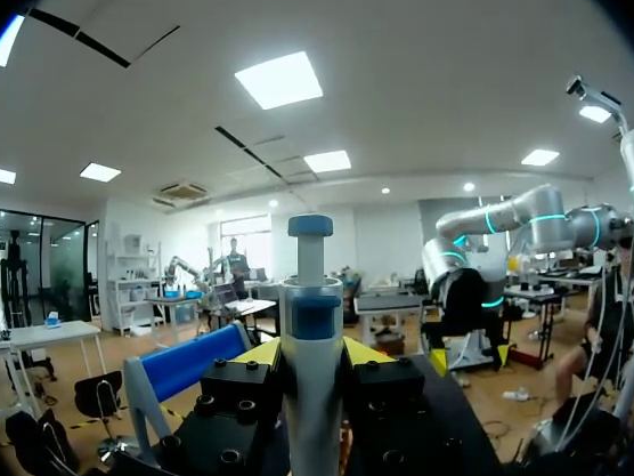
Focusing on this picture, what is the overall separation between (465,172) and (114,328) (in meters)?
7.080

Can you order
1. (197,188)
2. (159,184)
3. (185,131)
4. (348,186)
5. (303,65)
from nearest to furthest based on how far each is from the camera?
(303,65), (185,131), (159,184), (197,188), (348,186)

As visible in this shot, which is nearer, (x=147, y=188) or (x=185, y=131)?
(x=185, y=131)

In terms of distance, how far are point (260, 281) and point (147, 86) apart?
5.075 metres

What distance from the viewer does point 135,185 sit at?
3.204 metres

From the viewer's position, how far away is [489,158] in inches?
120.66

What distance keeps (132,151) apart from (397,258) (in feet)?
17.629

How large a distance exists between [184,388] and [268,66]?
1.949m

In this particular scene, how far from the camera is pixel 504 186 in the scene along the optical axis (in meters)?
4.080

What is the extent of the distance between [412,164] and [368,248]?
235.1 cm

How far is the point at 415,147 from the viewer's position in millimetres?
3051

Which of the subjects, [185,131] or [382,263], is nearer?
[185,131]

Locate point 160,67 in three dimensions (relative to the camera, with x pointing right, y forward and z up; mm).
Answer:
(-1191, 1226, 1341)

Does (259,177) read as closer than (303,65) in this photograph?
No

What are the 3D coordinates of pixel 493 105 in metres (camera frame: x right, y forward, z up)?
(1.899, 1.801, 1.452)

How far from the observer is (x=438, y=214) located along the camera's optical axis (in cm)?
524.1

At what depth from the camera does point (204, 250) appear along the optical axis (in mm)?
5997

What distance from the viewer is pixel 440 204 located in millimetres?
5244

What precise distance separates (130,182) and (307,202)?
368.8 centimetres

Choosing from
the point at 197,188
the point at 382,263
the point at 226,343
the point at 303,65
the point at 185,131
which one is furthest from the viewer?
the point at 382,263

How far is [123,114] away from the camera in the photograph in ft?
5.156

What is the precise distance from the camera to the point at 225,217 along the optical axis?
6005 millimetres

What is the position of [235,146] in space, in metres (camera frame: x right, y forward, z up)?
(-1.002, 2.745, 1.144)
